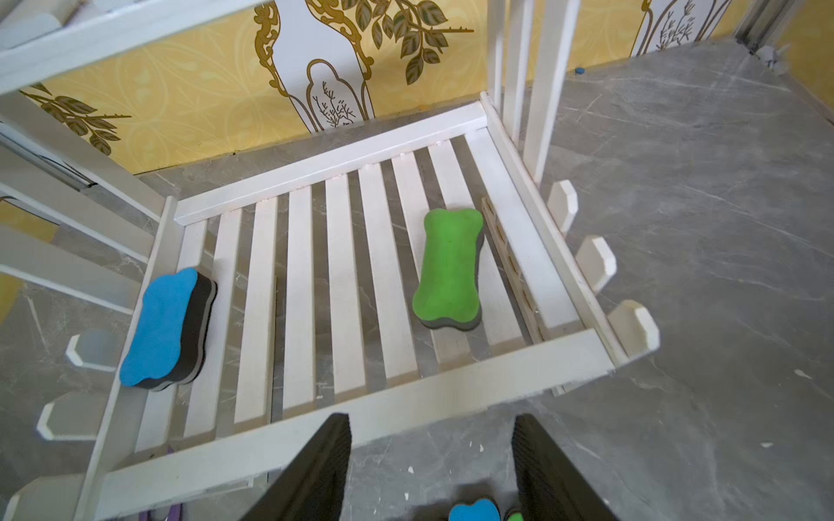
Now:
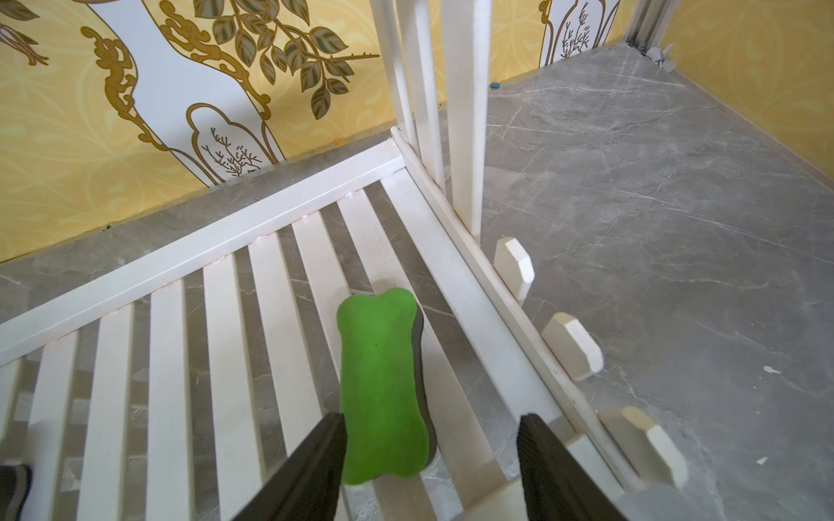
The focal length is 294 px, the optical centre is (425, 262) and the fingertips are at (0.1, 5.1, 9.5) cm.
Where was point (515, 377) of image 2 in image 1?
[548, 289]
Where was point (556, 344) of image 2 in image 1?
[584, 261]
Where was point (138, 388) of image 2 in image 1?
[278, 252]
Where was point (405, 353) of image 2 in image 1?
[470, 250]
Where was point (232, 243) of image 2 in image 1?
[348, 165]
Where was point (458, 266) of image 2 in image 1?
[517, 207]
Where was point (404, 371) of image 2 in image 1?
[468, 261]
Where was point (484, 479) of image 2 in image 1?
[511, 345]
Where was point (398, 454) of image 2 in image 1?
[456, 307]
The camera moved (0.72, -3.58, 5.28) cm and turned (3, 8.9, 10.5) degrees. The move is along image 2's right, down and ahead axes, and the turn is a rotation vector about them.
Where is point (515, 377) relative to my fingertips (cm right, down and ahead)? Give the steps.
Same point in image 1: (548, 289)
Lens distortion: small
With the camera's turn undone = (548, 289) rotated by (-3, -8.9, -10.5) degrees = (502, 285)
Parallax in y = 285 - 377 = -92 px
Pixels from centre = 285 - 262 = 23 px
Depth = (focal length * move down - pixels from centre * move ahead) / parallax = (294 * (-3.58) - 23 * 5.28) / (-92) = (-1052.52 - 121.44) / (-92) = -1173.96 / (-92) = 12.8 cm
Right of the camera: about 3.9 cm
Down from the camera: about 4.6 cm
From the fingertips = (right, down, depth) - fingertips = (3.9, 4.6, 12.8) - (0.1, 5.1, 9.5) = (3.8, -0.5, 3.3) cm
Between the fingers? no
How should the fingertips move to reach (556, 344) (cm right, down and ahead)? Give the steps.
Same point in image 1: (584, 261)
Lens distortion: small
With the camera's turn undone = (584, 261) rotated by (-3, -8.9, -10.5) degrees = (528, 253)
Parallax in y = 253 - 344 = -91 px
Pixels from centre = 253 - 262 = -9 px
Depth = (focal length * move down - pixels from centre * move ahead) / parallax = (294 * (-3.58) - (-9) * 5.28) / (-91) = (-1052.52 - (-47.52)) / (-91) = -1005 / (-91) = 11.0 cm
Right of the camera: about 4.9 cm
Down from the camera: about 2.8 cm
From the fingertips = (right, down, depth) - fingertips = (4.9, 2.8, 11.0) - (0.1, 5.1, 9.5) = (4.8, -2.3, 1.5) cm
Between the fingers? no
